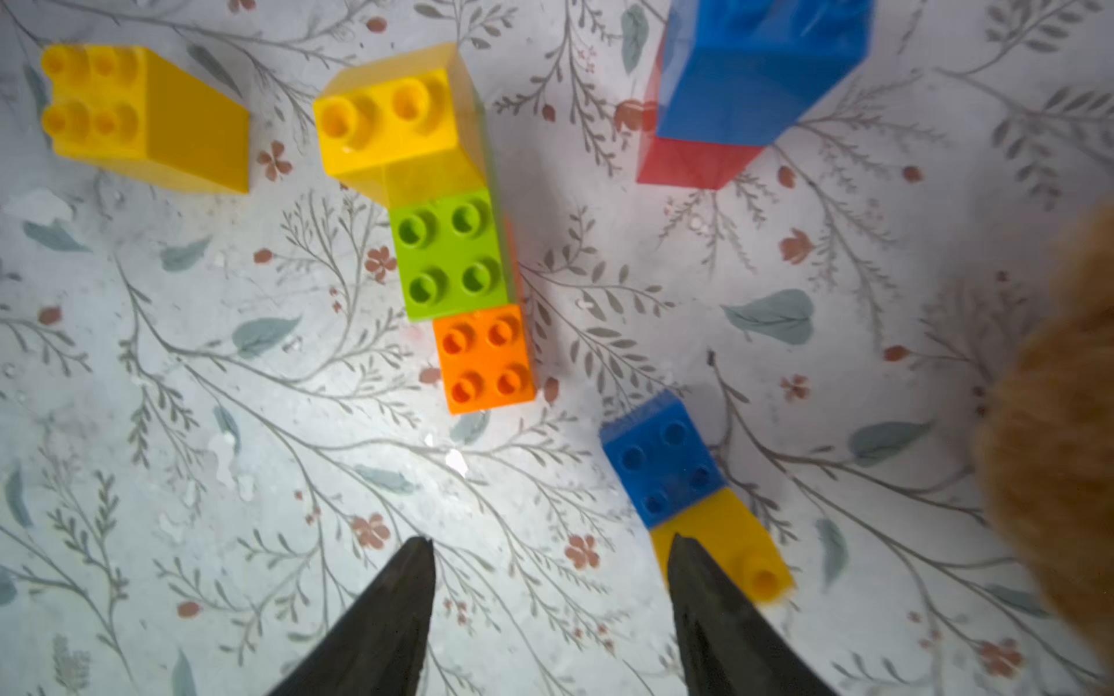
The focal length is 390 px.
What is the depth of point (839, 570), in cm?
15.1
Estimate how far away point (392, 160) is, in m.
0.09
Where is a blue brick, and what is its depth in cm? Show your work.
Position in the image: (663, 462)
Edge pixels: (620, 480), (700, 437)
Apparent size = √((700 − 620)² + (480 − 437)²) = 91 px
Physical size ≈ 2.9 cm
Distance = focal length × physical size ÷ apparent size = 390 × 2.9 ÷ 91 = 12.4 cm
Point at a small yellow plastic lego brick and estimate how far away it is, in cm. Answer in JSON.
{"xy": [396, 114], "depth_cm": 8.5}
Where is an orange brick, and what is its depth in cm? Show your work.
Position in the image: (481, 339)
Edge pixels: (441, 367), (529, 351)
Apparent size = √((529 − 441)² + (367 − 351)²) = 89 px
Physical size ≈ 3.2 cm
Distance = focal length × physical size ÷ apparent size = 390 × 3.2 ÷ 89 = 14.0 cm
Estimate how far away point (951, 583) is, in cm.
14.9
